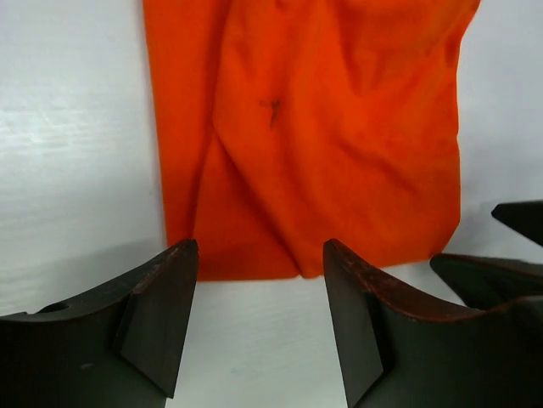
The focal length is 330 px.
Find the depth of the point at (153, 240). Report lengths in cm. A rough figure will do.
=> 18 cm, roughly.
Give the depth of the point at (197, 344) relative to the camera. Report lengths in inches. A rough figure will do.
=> The depth is 8 in.
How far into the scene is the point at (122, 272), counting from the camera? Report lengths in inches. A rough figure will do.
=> It's 7 in away.
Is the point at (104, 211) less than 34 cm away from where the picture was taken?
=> Yes.
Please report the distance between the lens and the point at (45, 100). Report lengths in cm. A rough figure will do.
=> The depth is 15 cm.
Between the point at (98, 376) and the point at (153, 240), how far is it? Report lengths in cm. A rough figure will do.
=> Roughly 11 cm.
